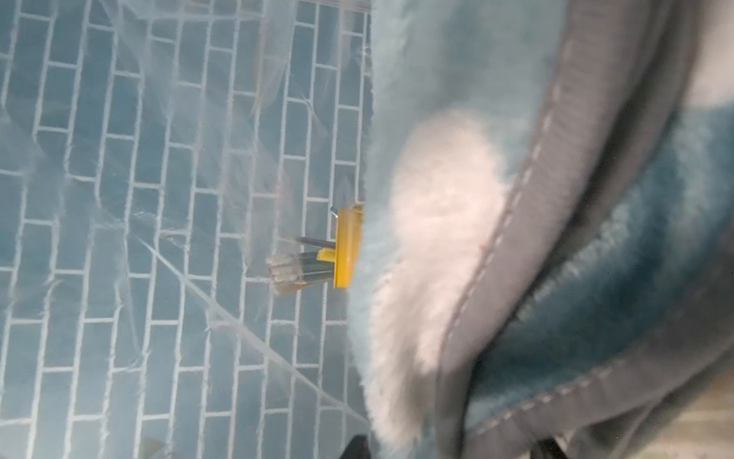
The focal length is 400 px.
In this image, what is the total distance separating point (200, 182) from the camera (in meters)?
0.668

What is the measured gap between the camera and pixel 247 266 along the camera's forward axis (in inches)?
26.22

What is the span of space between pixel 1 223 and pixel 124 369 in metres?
0.245

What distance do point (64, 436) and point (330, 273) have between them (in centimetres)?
44.0

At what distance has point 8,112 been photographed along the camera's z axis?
64.7cm

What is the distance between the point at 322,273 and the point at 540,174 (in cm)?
43.5

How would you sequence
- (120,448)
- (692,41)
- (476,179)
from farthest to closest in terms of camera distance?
(120,448)
(476,179)
(692,41)

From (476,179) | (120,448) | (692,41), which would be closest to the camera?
(692,41)

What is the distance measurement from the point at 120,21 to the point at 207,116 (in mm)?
176

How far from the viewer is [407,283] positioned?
8.3 centimetres

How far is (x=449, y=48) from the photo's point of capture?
0.066 m

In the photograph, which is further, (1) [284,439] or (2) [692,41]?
(1) [284,439]

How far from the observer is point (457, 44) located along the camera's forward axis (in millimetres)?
65

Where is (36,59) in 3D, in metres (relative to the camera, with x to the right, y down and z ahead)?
(-0.460, -0.229, 0.655)

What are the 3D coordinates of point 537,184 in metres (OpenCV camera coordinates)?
(0.028, -0.007, 0.062)

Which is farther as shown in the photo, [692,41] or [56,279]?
[56,279]

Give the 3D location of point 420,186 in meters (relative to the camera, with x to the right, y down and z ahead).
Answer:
(0.011, -0.008, 0.076)

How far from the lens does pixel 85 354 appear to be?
2.085 feet

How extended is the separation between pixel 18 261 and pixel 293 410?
420 millimetres

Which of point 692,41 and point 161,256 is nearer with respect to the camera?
point 692,41

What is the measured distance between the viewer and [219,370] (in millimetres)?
651

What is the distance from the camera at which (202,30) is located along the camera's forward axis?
0.682m

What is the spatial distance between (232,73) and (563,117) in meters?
0.707
